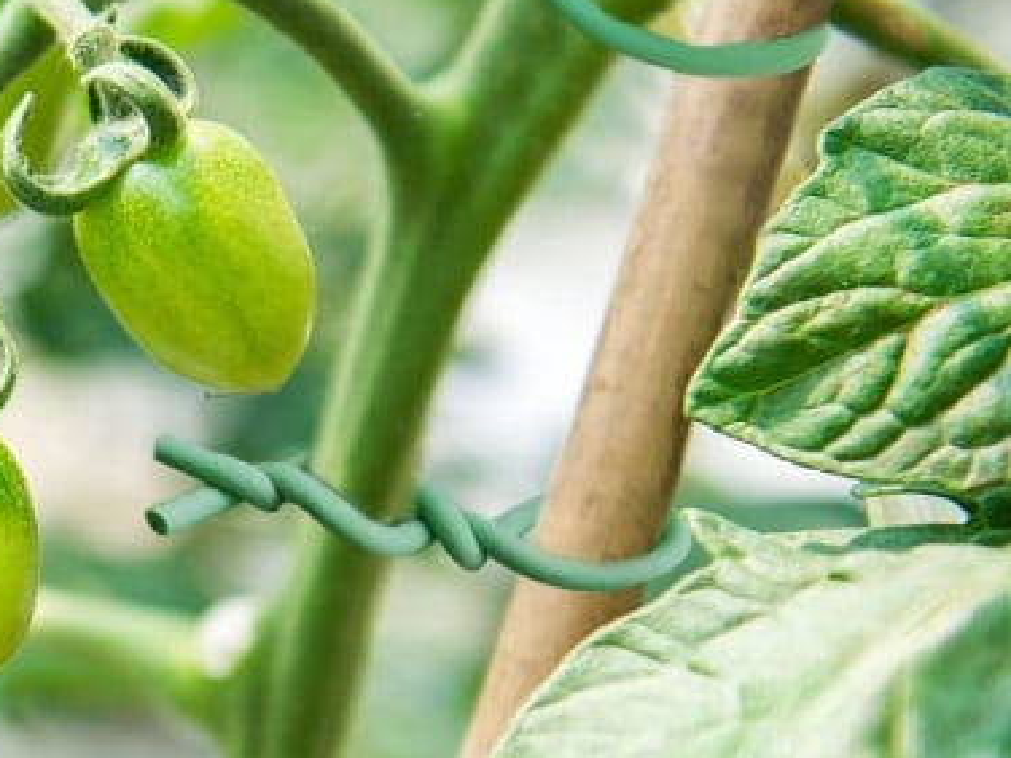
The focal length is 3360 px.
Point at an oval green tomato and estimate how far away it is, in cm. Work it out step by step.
Pixel: (203, 262)
Edge pixels: (146, 159), (272, 388)
Apparent span = √((272 - 146)² + (388 - 159)²) = 261 px
Actual span ≈ 3.0 cm
Distance = focal length · actual span / apparent span = 3360 · 3.0 / 261 = 38.6 cm
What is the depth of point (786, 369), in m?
0.387
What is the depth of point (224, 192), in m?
0.383
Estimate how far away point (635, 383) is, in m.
0.424
